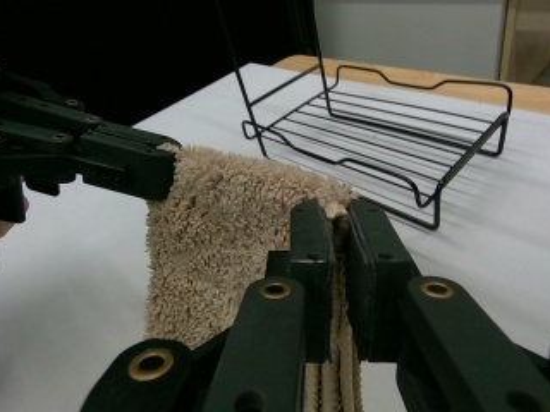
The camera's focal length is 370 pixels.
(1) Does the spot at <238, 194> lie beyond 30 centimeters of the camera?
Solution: No.
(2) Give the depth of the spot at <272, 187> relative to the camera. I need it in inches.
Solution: 5.6 inches.
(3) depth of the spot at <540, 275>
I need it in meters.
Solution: 0.219 meters.
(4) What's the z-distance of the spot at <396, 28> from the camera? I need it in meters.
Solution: 1.478 meters.
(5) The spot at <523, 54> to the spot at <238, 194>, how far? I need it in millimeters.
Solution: 1606 millimeters.
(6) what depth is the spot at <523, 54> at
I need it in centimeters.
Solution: 132.4 centimeters.
